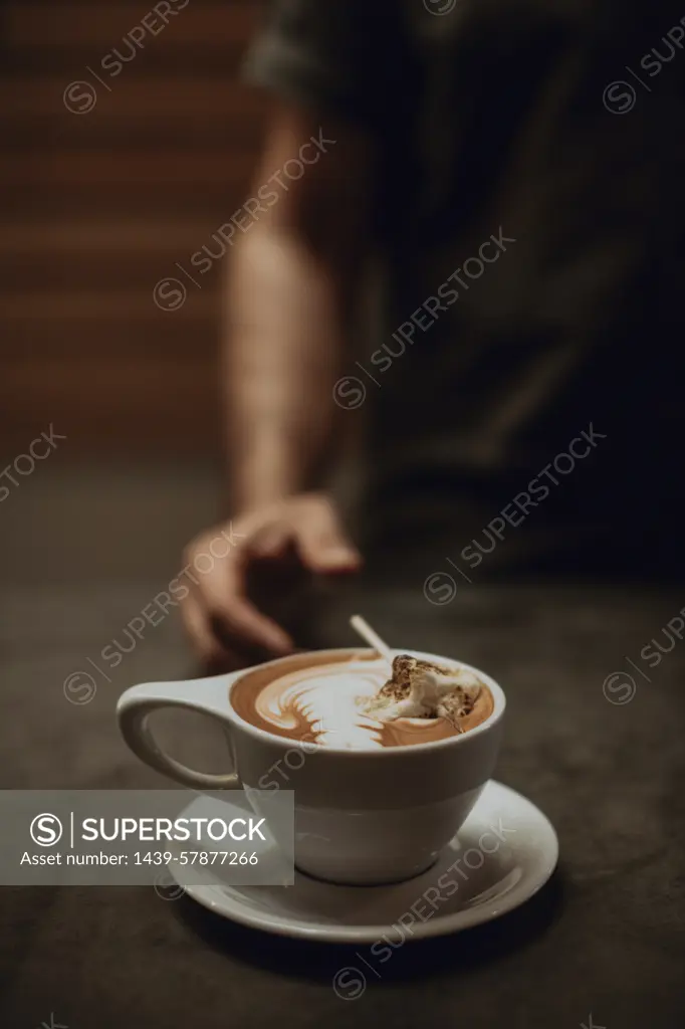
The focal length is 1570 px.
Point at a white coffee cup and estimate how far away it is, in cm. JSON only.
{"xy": [336, 782], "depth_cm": 55.9}
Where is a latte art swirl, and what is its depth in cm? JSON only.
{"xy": [337, 704], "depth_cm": 59.9}
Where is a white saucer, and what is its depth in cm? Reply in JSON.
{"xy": [394, 900], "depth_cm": 57.2}
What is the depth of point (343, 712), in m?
0.592
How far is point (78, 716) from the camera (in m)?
0.741
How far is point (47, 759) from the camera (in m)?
0.691
